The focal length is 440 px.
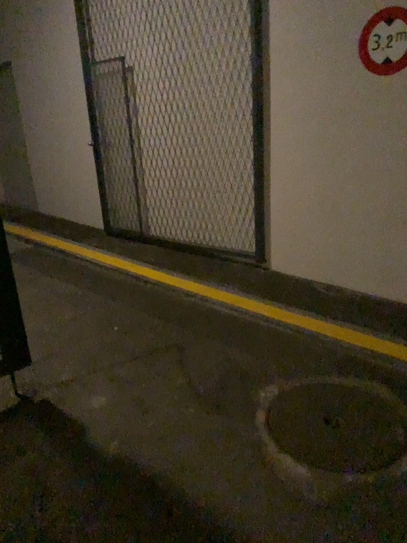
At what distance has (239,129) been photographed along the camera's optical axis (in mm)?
3822

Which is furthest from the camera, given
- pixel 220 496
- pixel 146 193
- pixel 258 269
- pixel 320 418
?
pixel 146 193

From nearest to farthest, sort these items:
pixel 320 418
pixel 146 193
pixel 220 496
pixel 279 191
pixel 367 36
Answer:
1. pixel 220 496
2. pixel 320 418
3. pixel 367 36
4. pixel 279 191
5. pixel 146 193

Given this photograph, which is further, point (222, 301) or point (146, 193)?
point (146, 193)

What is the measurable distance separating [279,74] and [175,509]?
3.03 metres

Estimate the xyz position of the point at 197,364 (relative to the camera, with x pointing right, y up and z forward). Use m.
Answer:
(-0.03, -0.61, 2.73)

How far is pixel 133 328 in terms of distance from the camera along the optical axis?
3.23 m

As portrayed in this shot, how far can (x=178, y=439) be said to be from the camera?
2119mm

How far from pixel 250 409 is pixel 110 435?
712 millimetres

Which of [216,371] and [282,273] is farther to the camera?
[282,273]

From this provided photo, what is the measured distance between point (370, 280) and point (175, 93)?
248cm

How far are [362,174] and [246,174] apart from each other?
106 centimetres

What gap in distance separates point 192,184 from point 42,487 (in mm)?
3115

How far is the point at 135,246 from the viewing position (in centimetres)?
498

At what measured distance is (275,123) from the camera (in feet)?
11.7

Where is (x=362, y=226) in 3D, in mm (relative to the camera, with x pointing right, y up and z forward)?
(1184, 286, 3295)

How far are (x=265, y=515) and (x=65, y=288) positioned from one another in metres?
2.89

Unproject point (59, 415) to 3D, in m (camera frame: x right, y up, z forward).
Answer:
(-0.75, -0.79, 2.33)

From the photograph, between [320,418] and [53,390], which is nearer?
[320,418]

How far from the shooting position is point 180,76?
4.14 metres

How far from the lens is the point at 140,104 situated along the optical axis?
4.61m

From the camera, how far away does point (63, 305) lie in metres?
3.69

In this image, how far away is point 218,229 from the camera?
4.32 m
